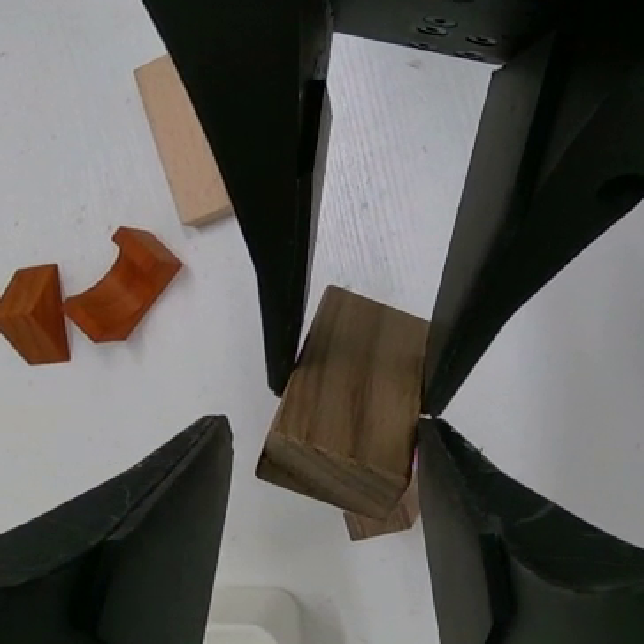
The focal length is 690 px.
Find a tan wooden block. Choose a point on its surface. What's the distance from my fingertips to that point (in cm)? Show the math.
Where the fingertips would meet: at (317, 433), depth ≈ 14.9 cm
Tan wooden block: at (200, 193), depth ≈ 37.0 cm
Ahead = object depth - fingertip depth = 37.0 - 14.9 = 22.1 cm
Right of the fingertips ≈ -7.1 cm
Down from the fingertips ≈ -10.4 cm
Distance = sqrt(ahead^2 + right^2 + down^2) = sqrt(22.1^2 + (-7.1)^2 + (-10.4)^2) = 25.4 cm
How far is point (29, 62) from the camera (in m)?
0.403
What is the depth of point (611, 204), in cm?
10.4
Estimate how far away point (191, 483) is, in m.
0.118
